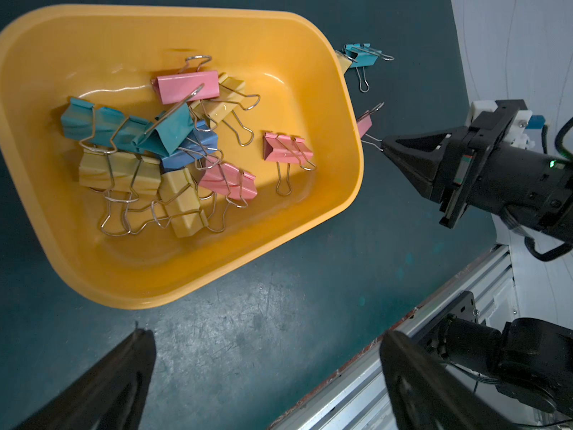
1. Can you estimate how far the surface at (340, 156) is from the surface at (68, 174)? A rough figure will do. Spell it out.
two hundred twenty-six millimetres
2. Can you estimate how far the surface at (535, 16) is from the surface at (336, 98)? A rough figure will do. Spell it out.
four hundred seventy-four millimetres
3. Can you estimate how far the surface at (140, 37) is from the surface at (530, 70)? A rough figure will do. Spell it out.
six hundred nineteen millimetres
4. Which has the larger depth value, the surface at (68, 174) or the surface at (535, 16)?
the surface at (535, 16)
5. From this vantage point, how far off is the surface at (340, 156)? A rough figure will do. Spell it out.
two hundred forty-four millimetres
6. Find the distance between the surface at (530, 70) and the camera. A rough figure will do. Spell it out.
four hundred fifty millimetres
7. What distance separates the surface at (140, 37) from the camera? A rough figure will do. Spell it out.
one hundred forty-eight millimetres
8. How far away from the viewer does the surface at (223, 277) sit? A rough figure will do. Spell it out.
two hundred twenty-two millimetres
